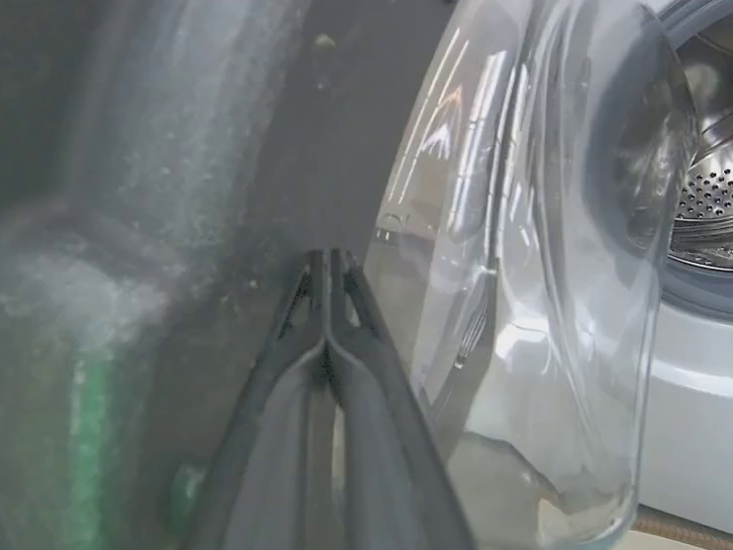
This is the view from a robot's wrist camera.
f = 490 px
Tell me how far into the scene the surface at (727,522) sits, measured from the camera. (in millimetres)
The camera is 618 mm from the surface at (727,522).
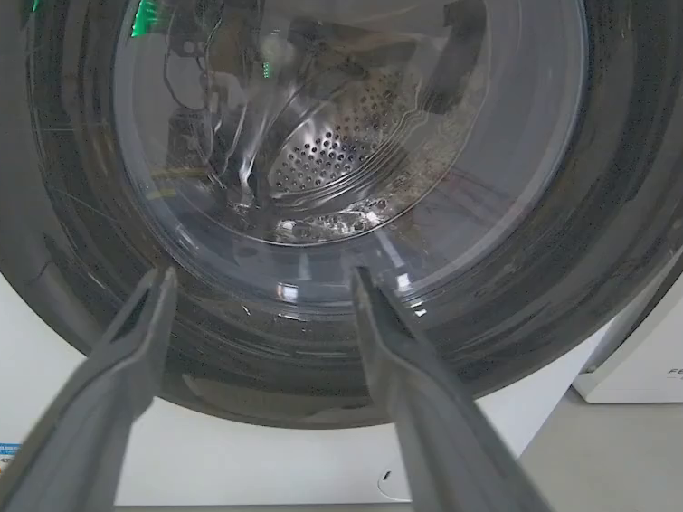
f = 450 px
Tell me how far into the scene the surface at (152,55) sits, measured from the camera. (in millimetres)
The camera is 267 mm from the surface at (152,55).
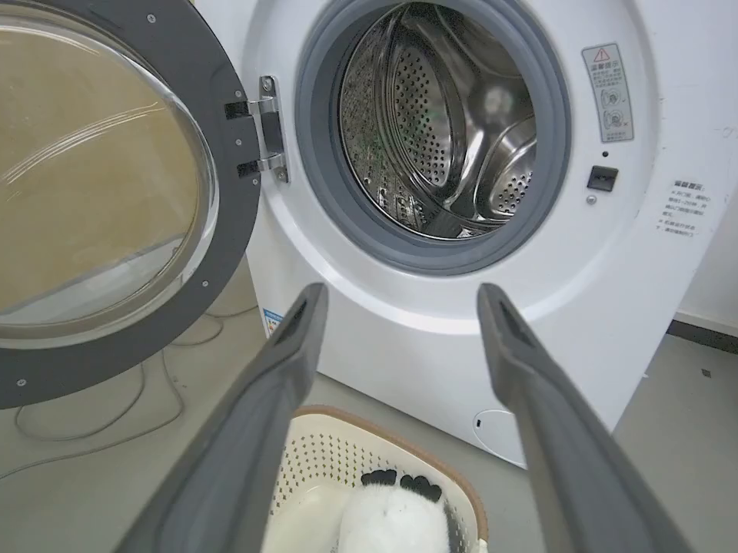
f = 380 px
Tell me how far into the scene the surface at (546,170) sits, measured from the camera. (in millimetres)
The camera is 353 mm from the surface at (546,170).
